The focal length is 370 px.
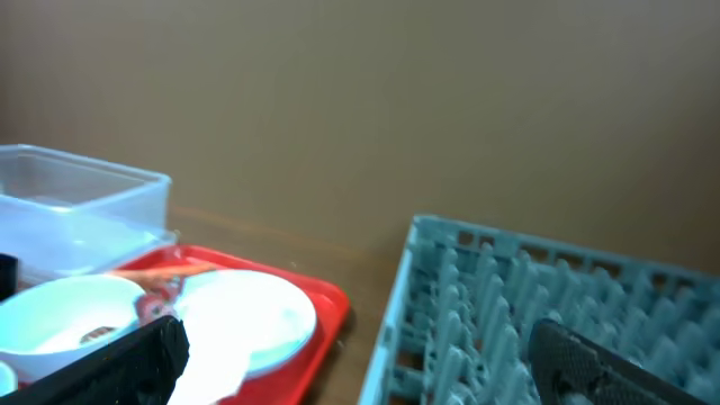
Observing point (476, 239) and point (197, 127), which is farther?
point (197, 127)

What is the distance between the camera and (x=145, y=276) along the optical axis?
1.455ft

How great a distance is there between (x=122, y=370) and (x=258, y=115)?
2.055 feet

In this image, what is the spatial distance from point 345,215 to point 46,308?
42.4cm

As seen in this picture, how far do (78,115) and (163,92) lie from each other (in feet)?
0.762

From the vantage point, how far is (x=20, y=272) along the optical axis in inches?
17.58

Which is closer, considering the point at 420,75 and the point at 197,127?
the point at 420,75

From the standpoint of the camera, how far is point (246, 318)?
37.6 centimetres

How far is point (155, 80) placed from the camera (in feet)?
2.265

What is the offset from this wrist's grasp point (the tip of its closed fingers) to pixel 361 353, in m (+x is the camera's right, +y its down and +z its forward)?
(0.006, 0.138, 0.318)

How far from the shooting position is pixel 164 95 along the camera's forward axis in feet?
2.275

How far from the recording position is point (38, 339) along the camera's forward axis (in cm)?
35.0

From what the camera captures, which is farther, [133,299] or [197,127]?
[197,127]

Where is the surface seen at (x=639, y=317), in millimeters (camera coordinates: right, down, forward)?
(320, 131, 408)

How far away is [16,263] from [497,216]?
63.9cm

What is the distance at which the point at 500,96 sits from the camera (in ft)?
1.780

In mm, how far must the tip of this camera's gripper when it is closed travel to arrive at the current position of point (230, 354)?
265

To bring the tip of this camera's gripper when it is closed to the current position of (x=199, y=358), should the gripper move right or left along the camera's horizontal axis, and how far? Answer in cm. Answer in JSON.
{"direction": "left", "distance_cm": 13.7}

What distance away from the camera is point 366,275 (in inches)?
23.11

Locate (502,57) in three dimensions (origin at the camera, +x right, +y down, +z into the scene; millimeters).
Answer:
(212, -209, 528)

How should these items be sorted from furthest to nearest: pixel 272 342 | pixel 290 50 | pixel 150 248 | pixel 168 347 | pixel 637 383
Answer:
pixel 290 50
pixel 150 248
pixel 272 342
pixel 168 347
pixel 637 383

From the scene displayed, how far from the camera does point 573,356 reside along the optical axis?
3.01 inches

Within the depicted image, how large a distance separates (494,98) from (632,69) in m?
0.179

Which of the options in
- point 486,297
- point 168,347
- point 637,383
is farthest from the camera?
point 486,297

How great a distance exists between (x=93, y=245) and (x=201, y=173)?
274 mm

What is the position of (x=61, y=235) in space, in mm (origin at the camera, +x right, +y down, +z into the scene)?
(-345, 40, 422)

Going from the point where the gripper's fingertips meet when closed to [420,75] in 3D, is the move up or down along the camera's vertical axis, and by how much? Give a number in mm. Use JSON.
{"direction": "up", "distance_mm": 230}
